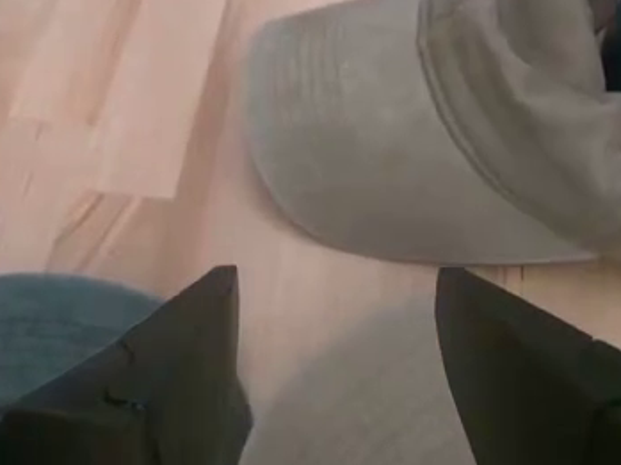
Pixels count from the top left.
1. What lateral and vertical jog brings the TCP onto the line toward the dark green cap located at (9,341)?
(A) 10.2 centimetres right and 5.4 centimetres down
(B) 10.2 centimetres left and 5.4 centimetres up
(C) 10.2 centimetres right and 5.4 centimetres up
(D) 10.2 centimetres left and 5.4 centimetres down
(D) 10.2 centimetres left and 5.4 centimetres down
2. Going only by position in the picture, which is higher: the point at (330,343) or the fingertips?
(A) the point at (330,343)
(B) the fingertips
(B) the fingertips
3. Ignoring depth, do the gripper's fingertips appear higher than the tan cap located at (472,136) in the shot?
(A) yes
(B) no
(B) no
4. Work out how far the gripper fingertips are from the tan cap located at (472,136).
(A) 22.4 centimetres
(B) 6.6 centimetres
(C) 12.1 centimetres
(C) 12.1 centimetres
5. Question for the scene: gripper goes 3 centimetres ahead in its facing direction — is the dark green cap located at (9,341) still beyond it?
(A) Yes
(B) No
(A) Yes
